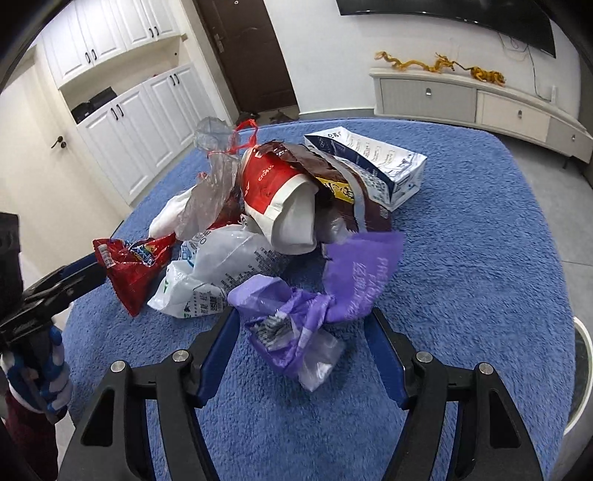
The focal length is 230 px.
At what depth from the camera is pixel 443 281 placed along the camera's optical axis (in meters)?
0.126

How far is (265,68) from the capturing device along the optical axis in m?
1.736

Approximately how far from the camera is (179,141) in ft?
5.812

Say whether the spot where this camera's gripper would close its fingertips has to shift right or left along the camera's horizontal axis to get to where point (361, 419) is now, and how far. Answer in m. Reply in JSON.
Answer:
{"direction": "right", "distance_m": 0.030}

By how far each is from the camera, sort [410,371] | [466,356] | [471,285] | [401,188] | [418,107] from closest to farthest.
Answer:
[410,371], [466,356], [471,285], [401,188], [418,107]

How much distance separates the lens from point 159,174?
5.377ft

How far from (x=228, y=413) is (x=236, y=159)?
0.192 meters

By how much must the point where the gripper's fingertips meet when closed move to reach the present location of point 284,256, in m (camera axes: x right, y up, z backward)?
(-0.012, 0.033, -0.025)

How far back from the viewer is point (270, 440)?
0.307 ft

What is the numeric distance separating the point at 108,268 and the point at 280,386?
6.89 inches

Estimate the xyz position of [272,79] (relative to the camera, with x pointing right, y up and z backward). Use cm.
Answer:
(-28.8, 175.7, -182.5)

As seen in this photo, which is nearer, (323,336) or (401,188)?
(323,336)

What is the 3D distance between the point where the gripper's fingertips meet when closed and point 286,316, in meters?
0.034

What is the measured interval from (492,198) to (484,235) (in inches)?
2.17

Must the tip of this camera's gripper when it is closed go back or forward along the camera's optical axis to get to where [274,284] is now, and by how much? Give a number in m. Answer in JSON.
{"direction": "back", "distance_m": 0.022}

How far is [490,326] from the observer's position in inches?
3.84

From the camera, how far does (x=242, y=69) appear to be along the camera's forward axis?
5.848 feet

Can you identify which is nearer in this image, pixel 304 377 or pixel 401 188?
pixel 304 377

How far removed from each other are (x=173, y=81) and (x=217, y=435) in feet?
8.187

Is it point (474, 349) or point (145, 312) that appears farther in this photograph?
point (145, 312)

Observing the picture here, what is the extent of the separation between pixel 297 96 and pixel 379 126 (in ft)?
5.003

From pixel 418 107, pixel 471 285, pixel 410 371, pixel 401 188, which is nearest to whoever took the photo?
pixel 410 371

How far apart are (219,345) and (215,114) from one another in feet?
9.007

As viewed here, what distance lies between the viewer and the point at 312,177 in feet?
0.417

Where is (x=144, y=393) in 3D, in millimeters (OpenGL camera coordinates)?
(-54, -49, -53)

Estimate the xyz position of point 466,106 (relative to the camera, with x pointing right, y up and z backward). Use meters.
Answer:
(0.928, 0.818, -0.824)

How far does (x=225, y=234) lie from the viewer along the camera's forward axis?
136 mm
